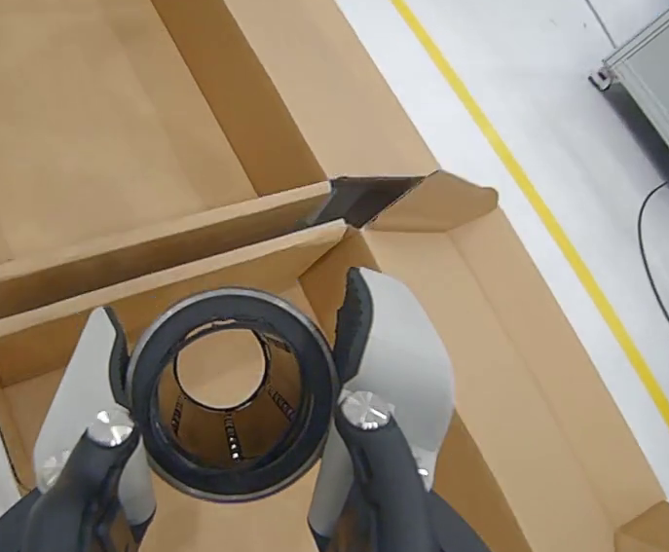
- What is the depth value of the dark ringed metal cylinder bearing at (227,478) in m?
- 0.104 meters.
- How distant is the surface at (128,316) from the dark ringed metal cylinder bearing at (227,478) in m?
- 0.151 meters.
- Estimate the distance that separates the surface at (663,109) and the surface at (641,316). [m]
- 1.267 meters.
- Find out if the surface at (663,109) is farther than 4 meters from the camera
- Nope.
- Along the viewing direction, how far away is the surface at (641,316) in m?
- 1.862 meters.
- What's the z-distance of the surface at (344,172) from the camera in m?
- 0.318 meters.
